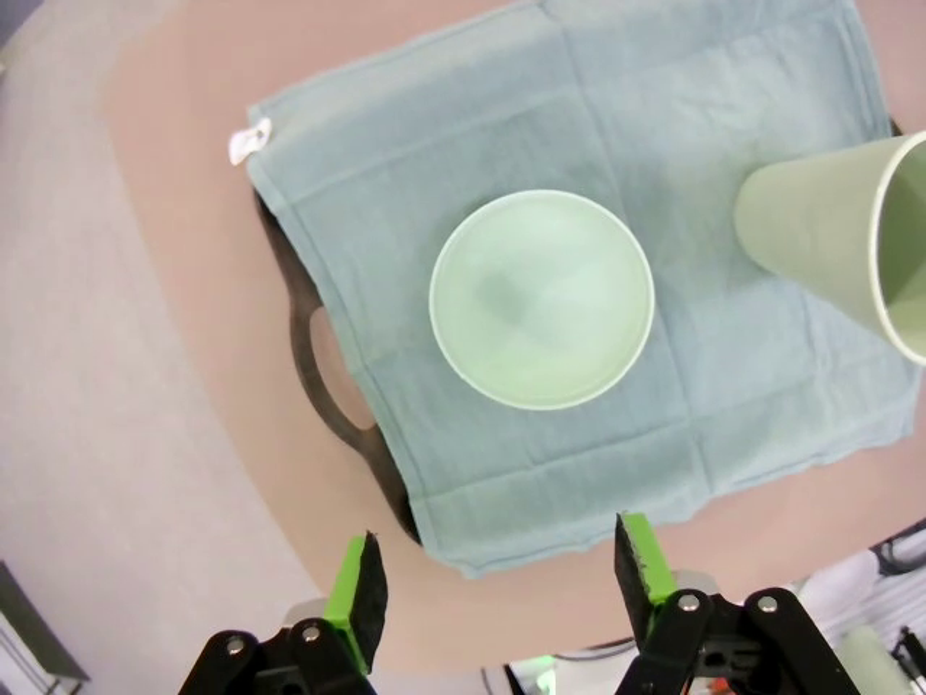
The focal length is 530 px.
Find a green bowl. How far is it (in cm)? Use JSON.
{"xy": [543, 300], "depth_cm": 30.5}
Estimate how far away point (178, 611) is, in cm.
173.5
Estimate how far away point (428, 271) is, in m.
0.315
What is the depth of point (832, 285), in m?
0.169
